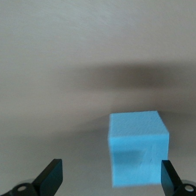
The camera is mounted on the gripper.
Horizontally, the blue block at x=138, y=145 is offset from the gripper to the right.
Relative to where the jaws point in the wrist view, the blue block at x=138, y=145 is 2.2 cm up.
